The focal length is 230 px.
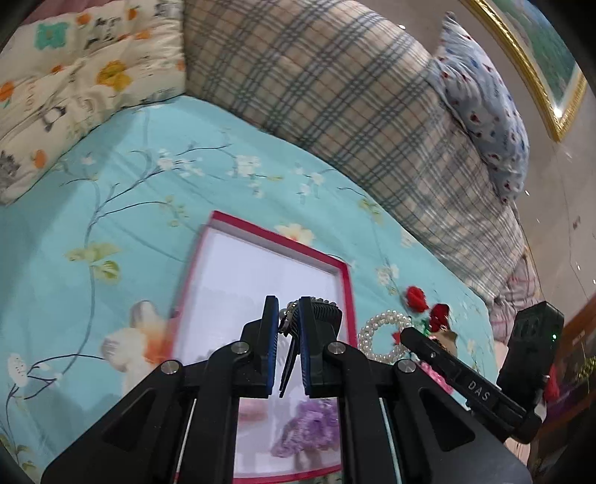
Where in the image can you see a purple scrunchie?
[311,428]

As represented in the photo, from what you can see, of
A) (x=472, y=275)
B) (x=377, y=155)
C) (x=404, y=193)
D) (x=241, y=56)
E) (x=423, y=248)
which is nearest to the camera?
(x=241, y=56)

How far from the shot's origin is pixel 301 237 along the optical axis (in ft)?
1.170

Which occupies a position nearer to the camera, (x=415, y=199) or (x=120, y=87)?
(x=120, y=87)

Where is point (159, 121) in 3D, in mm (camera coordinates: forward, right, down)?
(304, -215, -206)

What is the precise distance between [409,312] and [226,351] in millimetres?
447

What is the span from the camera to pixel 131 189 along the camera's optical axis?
243 mm

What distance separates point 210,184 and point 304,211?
15.7 cm

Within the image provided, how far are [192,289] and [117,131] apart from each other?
286 mm

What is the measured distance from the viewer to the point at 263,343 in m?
0.080

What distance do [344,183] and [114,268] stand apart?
1.367 ft

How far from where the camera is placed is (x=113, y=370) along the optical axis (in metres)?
0.135

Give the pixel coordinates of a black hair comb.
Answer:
(288, 357)

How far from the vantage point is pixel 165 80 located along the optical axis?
0.307 meters

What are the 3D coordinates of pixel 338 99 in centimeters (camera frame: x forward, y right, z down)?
(36.1, 9.6, -27.0)

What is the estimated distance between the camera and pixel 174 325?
17.3 cm

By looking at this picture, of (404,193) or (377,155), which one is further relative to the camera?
(404,193)

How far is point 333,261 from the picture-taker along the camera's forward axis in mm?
340

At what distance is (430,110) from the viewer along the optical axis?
1.112 feet
